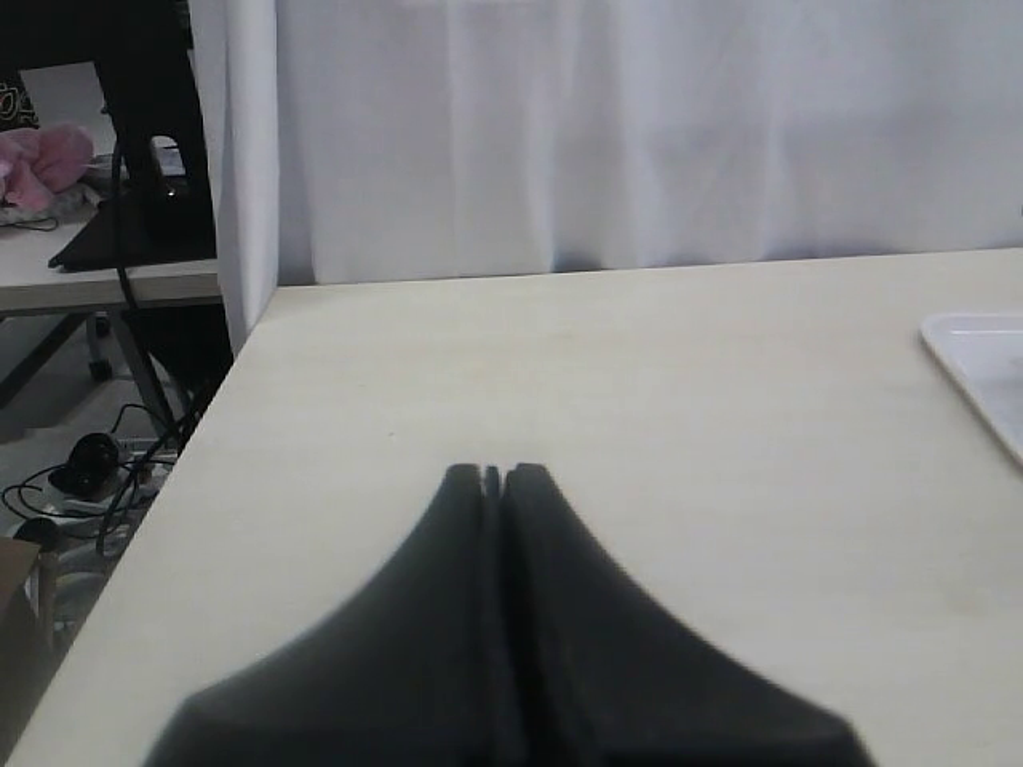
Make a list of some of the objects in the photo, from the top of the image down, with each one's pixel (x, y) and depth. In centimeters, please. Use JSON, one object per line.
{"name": "white curtain", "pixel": [349, 139], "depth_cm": 61.3}
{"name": "pink cloth", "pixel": [35, 165], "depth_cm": 90.3}
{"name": "white plastic tray", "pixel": [982, 353], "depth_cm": 53.8}
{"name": "black headphones", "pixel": [95, 457], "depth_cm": 134.5}

